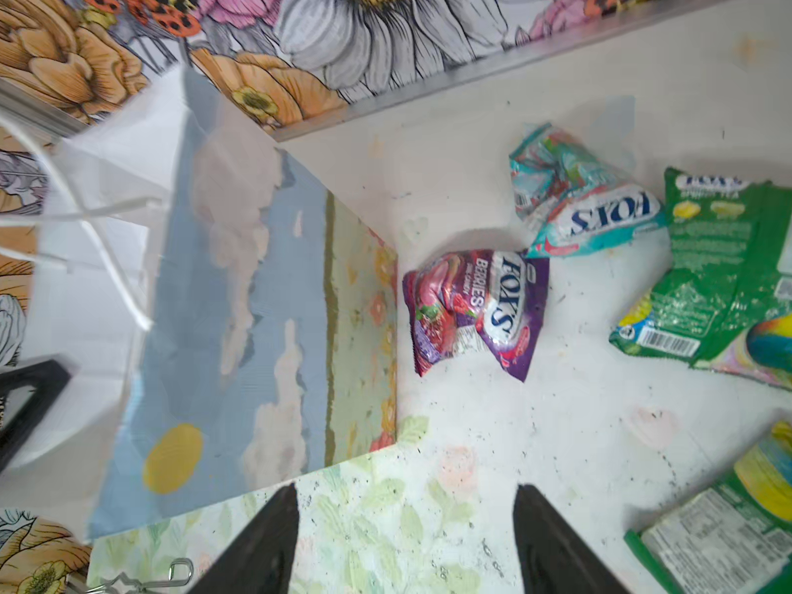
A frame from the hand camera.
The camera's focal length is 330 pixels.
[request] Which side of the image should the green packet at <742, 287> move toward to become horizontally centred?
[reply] left
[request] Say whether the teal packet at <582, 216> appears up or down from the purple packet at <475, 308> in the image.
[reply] up
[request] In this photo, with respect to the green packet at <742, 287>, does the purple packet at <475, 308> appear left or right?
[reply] left
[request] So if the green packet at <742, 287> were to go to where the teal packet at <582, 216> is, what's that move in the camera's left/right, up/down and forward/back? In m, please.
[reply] left by 0.089; up by 0.054; forward by 0.034
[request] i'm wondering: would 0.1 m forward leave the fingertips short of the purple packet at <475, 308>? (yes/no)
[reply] yes
